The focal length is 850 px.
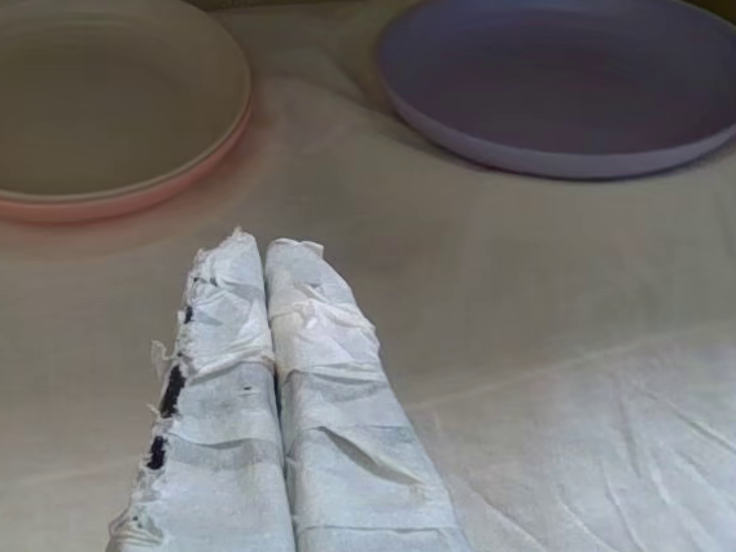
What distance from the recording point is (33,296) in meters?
0.380

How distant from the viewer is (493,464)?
1.396 ft

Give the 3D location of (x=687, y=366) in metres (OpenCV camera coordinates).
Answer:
(0.154, 0.046, 0.457)

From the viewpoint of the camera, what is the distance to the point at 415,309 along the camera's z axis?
42.5 cm

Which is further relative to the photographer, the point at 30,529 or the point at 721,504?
the point at 721,504

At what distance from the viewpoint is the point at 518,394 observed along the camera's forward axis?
1.417 feet

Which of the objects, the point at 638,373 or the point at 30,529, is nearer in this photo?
the point at 30,529

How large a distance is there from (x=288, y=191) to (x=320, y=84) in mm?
91

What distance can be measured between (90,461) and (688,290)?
1.000 feet

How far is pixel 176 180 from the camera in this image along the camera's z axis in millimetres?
414

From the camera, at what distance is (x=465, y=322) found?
42.9 cm

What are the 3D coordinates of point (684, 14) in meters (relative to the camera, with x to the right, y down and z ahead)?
(0.181, -0.153, 0.553)

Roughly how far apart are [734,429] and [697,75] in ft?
0.647

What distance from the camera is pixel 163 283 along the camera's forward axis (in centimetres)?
39.6

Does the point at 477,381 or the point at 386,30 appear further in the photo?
the point at 386,30

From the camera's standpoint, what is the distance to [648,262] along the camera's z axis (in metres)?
0.450

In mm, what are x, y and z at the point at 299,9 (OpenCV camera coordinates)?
(-49, -183, 594)

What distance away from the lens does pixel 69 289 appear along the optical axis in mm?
384

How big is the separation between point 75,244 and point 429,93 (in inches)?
8.82

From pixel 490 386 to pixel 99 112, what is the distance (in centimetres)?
26.2

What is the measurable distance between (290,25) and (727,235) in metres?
0.291
